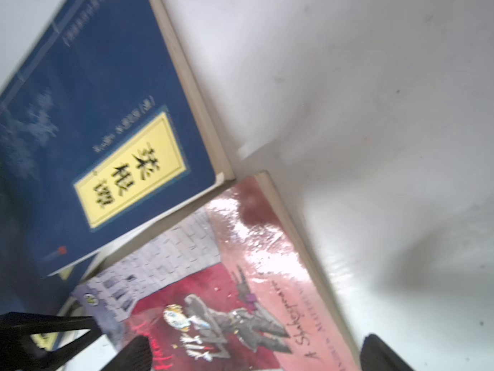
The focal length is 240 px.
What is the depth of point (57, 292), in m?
0.221
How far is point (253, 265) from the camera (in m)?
0.134
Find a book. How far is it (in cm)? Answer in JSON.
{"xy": [101, 132], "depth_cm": 14.4}
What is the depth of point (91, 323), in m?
0.219
